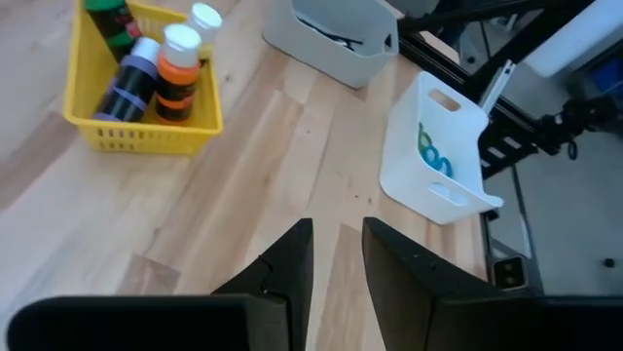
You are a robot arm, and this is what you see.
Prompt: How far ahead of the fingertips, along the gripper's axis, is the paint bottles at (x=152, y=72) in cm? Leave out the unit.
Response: 20.2

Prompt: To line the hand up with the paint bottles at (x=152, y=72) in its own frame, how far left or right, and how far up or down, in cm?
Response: left: 15.7 and up: 4.9

